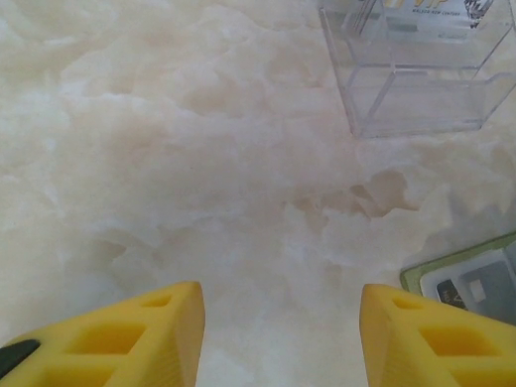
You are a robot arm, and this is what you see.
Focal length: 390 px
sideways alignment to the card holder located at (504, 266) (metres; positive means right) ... 0.137
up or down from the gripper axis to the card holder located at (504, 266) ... down
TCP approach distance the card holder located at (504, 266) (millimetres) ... 117
